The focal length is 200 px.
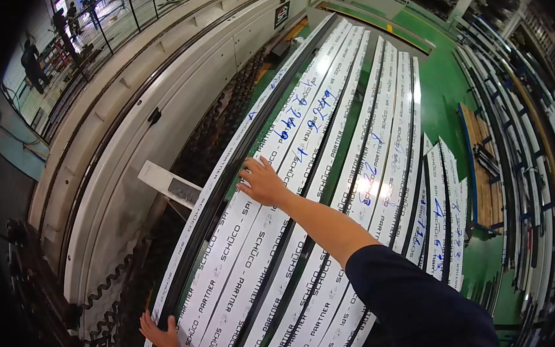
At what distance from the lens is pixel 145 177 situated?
653 mm

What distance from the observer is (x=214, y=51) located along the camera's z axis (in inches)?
39.64

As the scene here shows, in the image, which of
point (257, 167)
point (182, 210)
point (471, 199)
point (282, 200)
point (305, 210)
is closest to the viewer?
point (305, 210)

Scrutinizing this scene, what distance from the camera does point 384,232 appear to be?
55.5 cm

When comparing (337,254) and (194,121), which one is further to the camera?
(194,121)

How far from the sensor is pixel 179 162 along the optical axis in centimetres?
124.4

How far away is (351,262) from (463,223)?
73.1 cm

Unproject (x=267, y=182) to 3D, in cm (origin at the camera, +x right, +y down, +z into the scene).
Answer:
(-2.8, 2.5, 54.2)

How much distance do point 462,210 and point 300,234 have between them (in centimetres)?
73.4

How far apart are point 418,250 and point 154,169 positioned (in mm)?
1025

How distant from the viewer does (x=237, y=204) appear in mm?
579

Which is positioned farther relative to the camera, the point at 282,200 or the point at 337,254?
the point at 282,200

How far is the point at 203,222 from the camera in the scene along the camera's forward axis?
552 mm

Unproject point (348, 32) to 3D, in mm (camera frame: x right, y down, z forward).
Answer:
(466, -981, 1060)

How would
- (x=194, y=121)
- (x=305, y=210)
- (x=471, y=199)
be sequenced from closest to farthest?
1. (x=305, y=210)
2. (x=194, y=121)
3. (x=471, y=199)

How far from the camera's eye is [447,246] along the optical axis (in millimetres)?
486

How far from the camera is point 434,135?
2.062 metres

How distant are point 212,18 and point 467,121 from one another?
3457mm

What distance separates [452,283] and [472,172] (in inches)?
84.44

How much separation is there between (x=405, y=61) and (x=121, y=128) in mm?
1680

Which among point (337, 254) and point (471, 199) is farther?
point (471, 199)

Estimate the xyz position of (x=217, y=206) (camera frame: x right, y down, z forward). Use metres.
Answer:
(-0.188, 0.100, 0.593)

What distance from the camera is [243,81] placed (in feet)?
5.511
